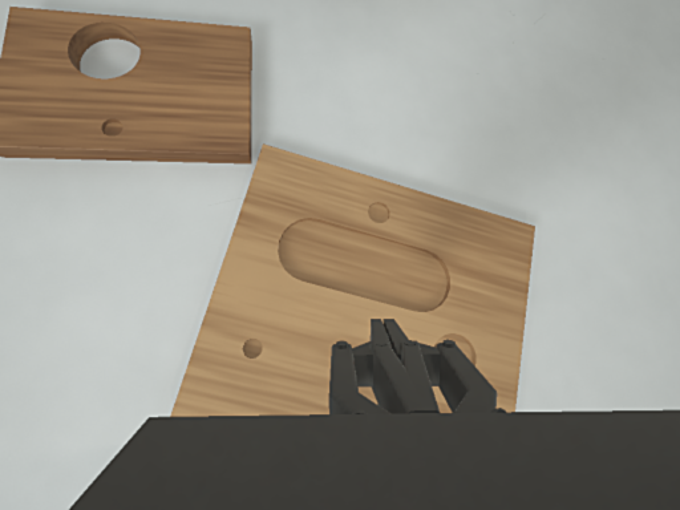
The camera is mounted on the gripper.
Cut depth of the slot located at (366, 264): 5 millimetres
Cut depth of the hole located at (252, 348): 4 millimetres
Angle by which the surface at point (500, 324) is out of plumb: 90°
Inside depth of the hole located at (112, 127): 3 millimetres
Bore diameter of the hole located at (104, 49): 42 millimetres
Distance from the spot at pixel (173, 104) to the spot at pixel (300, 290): 142 millimetres
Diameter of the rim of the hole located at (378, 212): 15 millimetres
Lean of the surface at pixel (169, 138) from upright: 90°
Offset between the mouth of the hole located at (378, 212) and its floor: 3 millimetres
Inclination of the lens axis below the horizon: 75°
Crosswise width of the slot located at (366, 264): 41 millimetres
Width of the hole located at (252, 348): 11 millimetres
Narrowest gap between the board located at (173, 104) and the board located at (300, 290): 5 millimetres
